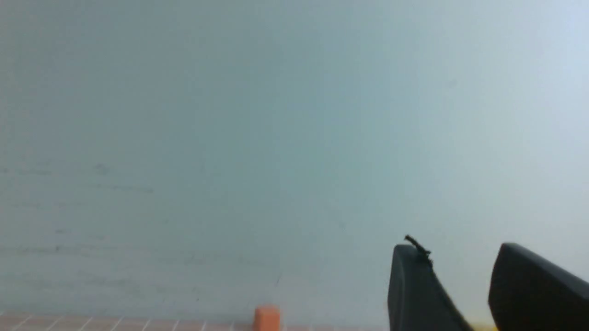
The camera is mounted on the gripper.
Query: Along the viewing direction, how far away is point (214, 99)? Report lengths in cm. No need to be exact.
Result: approx. 67 cm
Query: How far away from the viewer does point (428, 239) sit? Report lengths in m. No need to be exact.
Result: approx. 0.77 m
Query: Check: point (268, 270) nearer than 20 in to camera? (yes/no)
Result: no
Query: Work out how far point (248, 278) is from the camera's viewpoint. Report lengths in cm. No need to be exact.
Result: approx. 75 cm
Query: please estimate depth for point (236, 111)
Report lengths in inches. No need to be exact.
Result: approx. 27 in
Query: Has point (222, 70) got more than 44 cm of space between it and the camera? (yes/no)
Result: yes
